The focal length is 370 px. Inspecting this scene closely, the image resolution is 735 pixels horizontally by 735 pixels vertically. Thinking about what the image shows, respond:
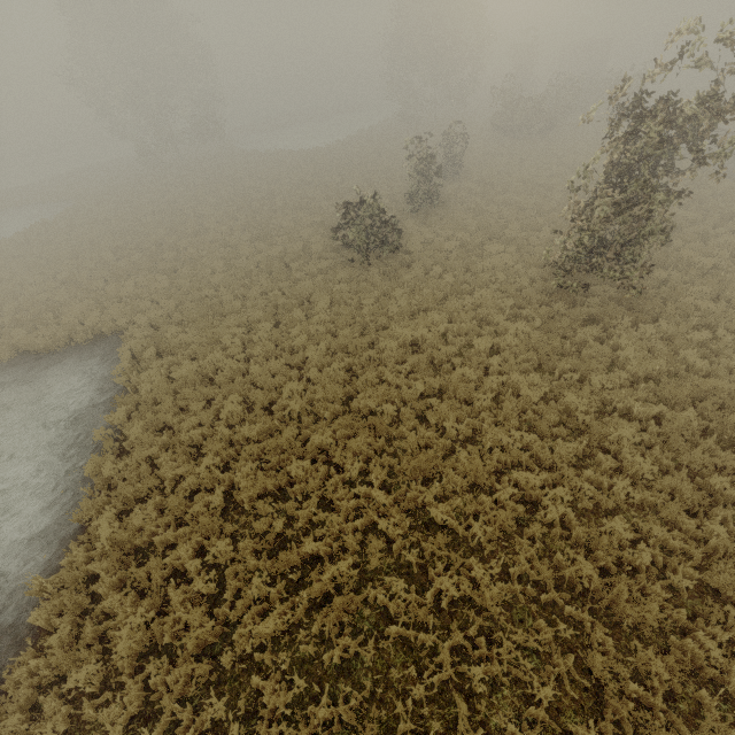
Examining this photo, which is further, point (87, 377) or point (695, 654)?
point (87, 377)

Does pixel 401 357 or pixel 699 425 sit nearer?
pixel 699 425

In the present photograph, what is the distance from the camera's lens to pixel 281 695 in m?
5.60

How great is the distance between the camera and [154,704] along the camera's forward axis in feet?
19.4

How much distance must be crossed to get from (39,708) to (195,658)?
2.54m

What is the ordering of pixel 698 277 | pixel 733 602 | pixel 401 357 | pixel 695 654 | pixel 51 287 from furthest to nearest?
pixel 51 287
pixel 698 277
pixel 401 357
pixel 733 602
pixel 695 654

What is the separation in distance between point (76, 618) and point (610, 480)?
35.0ft

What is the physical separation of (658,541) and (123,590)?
33.8ft

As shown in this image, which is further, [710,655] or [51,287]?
[51,287]

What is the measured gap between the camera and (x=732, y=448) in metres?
8.10

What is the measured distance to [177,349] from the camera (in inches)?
530

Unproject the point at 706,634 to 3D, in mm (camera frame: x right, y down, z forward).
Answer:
(5227, 4112, 5660)

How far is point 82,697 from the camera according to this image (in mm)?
5867

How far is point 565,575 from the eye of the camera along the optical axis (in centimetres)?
658

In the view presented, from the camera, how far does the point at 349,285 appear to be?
15062 mm

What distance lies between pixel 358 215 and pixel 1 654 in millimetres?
16143

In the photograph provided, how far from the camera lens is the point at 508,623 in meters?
6.18

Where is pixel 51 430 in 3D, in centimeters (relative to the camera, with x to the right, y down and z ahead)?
(-987, 195, 1146)

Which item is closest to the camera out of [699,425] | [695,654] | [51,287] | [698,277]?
[695,654]

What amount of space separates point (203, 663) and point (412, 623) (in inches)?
135

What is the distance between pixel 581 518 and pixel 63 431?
14234mm
